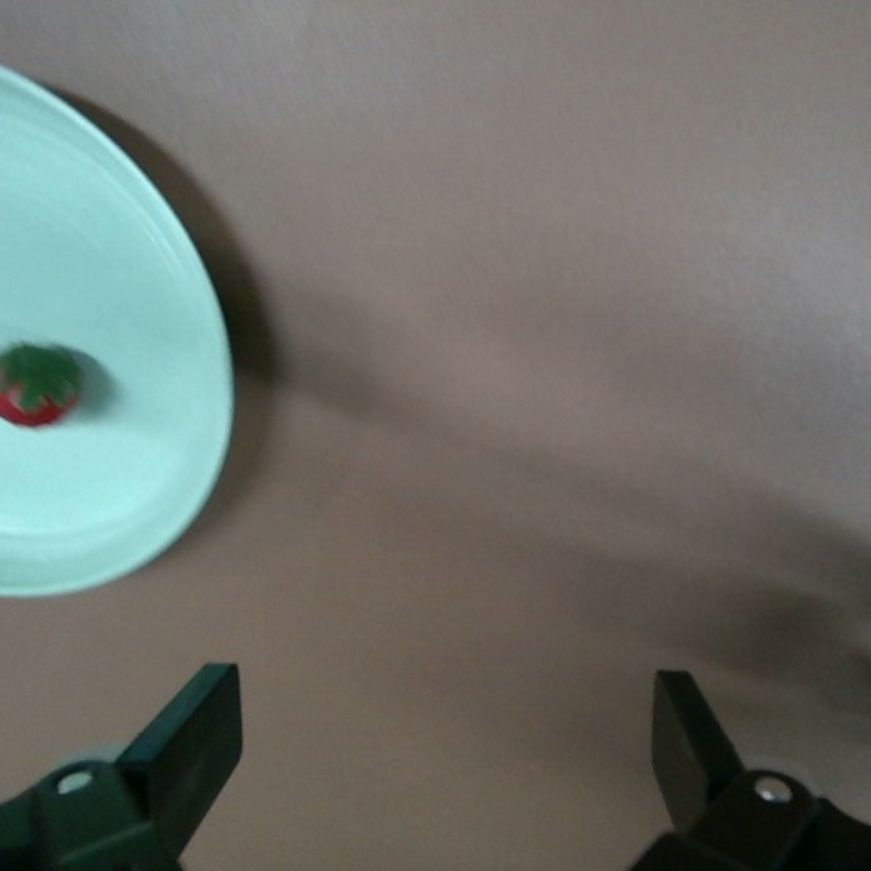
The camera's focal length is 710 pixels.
From fingertips to the strawberry located at x=28, y=381, what's the distance?
Answer:
Measured at the fingertips, my distance to the strawberry located at x=28, y=381 is 192 millimetres.
From the wrist camera's point of view, how high or low is the pale mint-green round plate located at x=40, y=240 relative to the gripper's aim?
Answer:
From the hand camera's perspective, the pale mint-green round plate is offset from the gripper centerline by 128 millimetres up.
lateral delta fingertips to the pale mint-green round plate
Answer:
With respect to the gripper tips, the lateral displacement of the pale mint-green round plate is 154 millimetres left.
Along the gripper's forward direction, how far do the fingertips have left to the pale mint-green round plate?
Answer:
The forward distance from the fingertips along the gripper's axis to the pale mint-green round plate is 100 millimetres.
